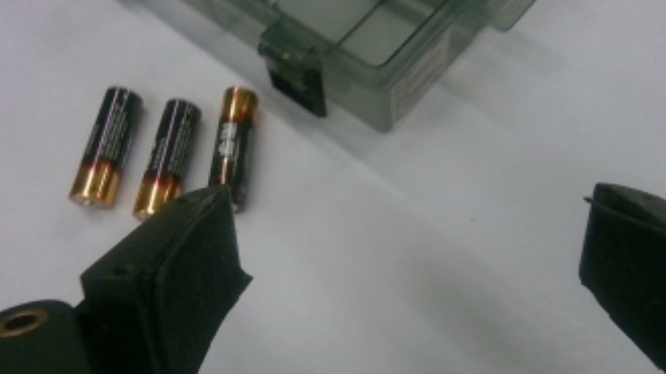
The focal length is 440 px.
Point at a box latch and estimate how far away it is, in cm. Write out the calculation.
Pixel: (294, 75)
Endpoints: (259, 39), (322, 90)
Size in pixels = sqrt((322 - 259)^2 + (90 - 39)^2) = 81 px
Physical size: about 2.8 cm
Distance from the camera = focal length * physical size / size in pixels = 440 * 2.8 / 81 = 15.2 cm
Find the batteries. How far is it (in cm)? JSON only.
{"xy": [167, 152], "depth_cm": 16.5}
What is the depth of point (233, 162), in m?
0.165
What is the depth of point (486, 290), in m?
0.151
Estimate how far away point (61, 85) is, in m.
0.196
